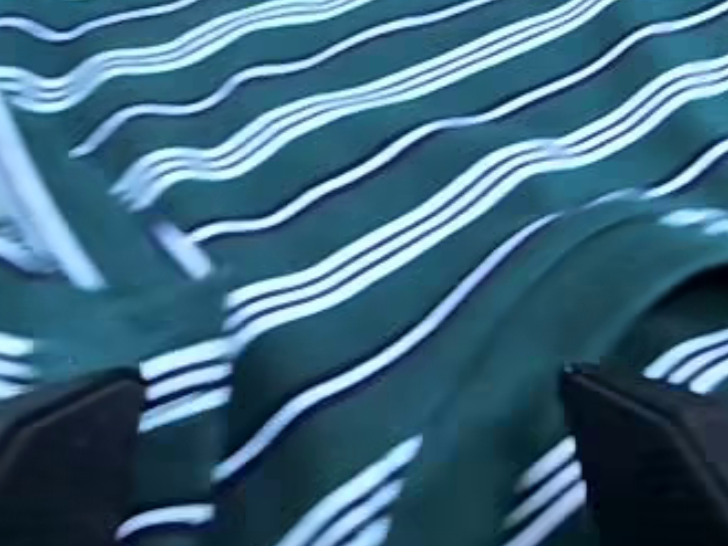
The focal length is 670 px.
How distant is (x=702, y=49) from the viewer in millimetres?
193

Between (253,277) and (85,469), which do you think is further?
(253,277)

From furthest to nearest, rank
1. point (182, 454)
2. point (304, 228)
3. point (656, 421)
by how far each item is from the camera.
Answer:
point (304, 228) > point (182, 454) > point (656, 421)

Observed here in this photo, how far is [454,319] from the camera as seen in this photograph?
0.130m

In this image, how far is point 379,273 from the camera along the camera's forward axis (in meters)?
0.138

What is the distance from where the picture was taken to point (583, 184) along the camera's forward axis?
0.155 meters

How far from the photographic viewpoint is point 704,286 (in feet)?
0.420

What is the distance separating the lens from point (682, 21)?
0.659 feet

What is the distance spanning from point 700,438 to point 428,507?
4.9cm

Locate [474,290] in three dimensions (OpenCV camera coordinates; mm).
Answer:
(21, 4, 134)

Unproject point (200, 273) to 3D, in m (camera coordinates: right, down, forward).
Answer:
(-0.034, 0.000, 0.136)

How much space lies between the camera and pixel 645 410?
3.02 inches

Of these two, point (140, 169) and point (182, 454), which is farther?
point (140, 169)

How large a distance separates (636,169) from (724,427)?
10.2 cm

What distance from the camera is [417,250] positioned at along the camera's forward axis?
14.1 centimetres

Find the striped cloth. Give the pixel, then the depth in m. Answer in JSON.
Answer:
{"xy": [417, 169], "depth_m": 0.157}

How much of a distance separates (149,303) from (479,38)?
120mm

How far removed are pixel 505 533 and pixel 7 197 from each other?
0.113 meters
